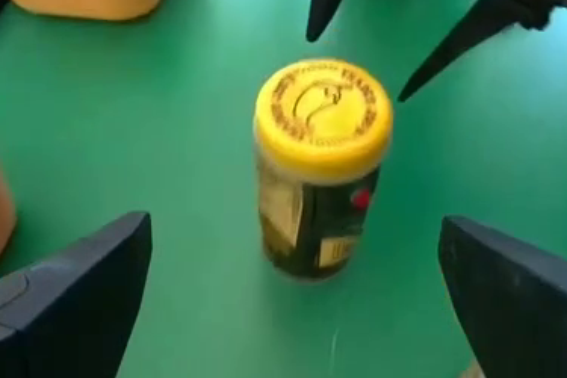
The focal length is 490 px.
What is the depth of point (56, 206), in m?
0.273
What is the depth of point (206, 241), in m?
0.256
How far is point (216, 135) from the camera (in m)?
0.298
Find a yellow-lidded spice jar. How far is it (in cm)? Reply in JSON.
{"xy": [324, 106], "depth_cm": 18.0}
